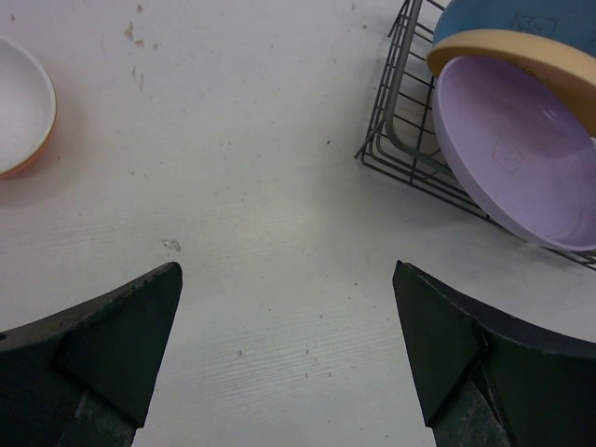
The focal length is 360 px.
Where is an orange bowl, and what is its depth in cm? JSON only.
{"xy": [17, 107], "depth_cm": 31.1}
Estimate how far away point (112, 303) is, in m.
0.10
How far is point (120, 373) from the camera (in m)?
0.10
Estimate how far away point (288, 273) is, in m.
0.36
